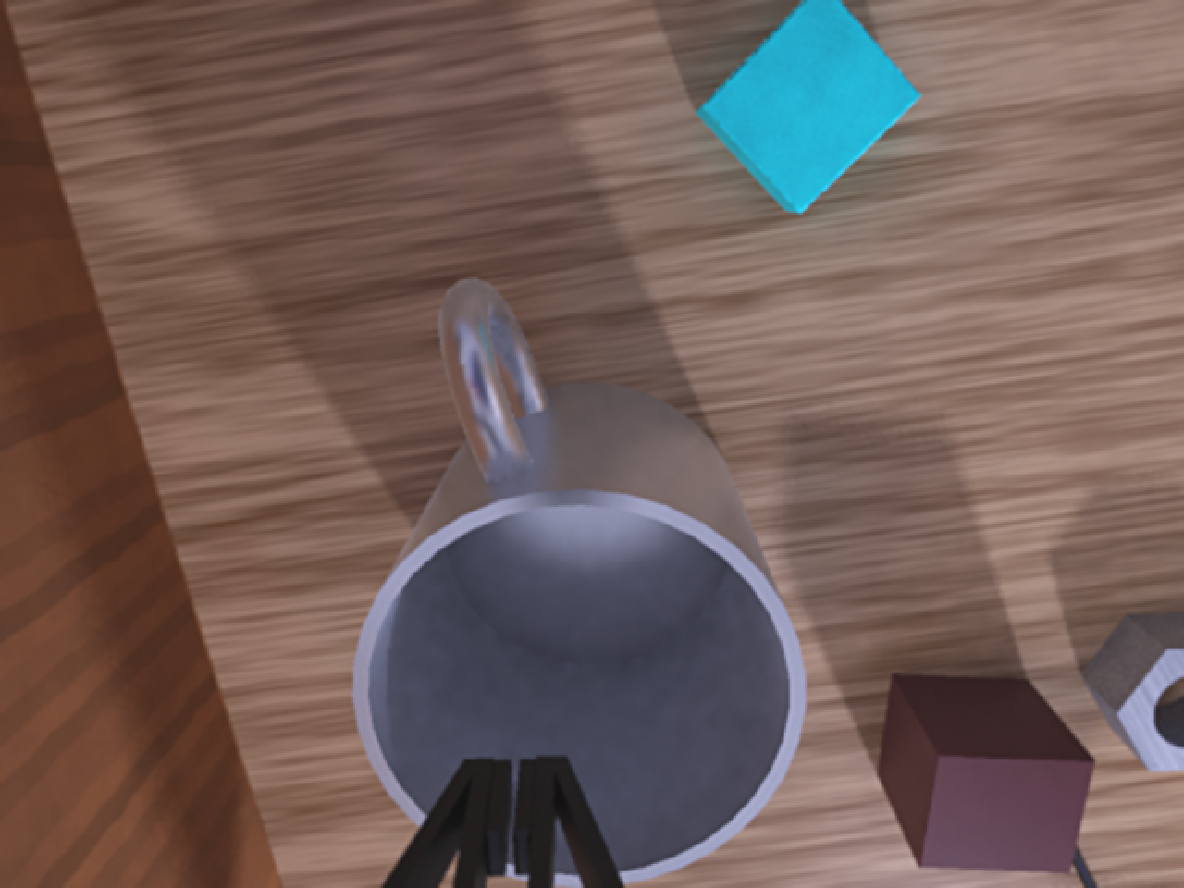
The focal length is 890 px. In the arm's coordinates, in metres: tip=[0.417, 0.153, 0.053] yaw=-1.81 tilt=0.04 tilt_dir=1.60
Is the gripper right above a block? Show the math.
Block: at (807, 102)
Spot straight below the gripper: (565, 463)
Gap right in the picture ≈ 0.058 m
Gap up in the picture ≈ 0.090 m
Picture right, in the arm's axes = (cos(yaw), sin(yaw)) = (cos(-1.81), sin(-1.81)) = (-0.237, -0.972)
Picture up, in the arm's axes = (-sin(yaw), cos(yaw)) = (0.972, -0.237)
Move = gap right × picture right + gap up × picture up = 0.058 × (-0.237, -0.972) + 0.090 × (0.972, -0.237) = (0.074, -0.078) m
Target = tip + move = (0.417, 0.153) + (0.074, -0.078) = (0.491, 0.075) m
Length of the move = √(0.074² + (-0.078)²) = 0.108 m
Lined up (within 0.02 m)? 0.108 ≥ 0.02, so no
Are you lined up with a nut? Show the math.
Nut: at (1138, 683)
Spot straight below the gripper: (565, 463)
Gap right in the picture ≈ 0.156 m
Gap up in the picture ≈ -0.061 m
Picture right, in the arm's axes = (cos(yaw), sin(yaw)) = (cos(-1.81), sin(-1.81)) = (-0.237, -0.972)
Picture up, in the arm's axes = (-sin(yaw), cos(yaw)) = (0.972, -0.237)
Move = gap right × picture right + gap up × picture up = 0.156 × (-0.237, -0.972) + (-0.061) × (0.972, -0.237) = (-0.096, -0.137) m
Target = tip + move = (0.417, 0.153) + (-0.096, -0.137) = (0.321, 0.016) m
Length of the move = √((-0.096)² + (-0.137)²) = 0.167 m
Lined up (within 0.02 m)? 0.167 ≥ 0.02, so no
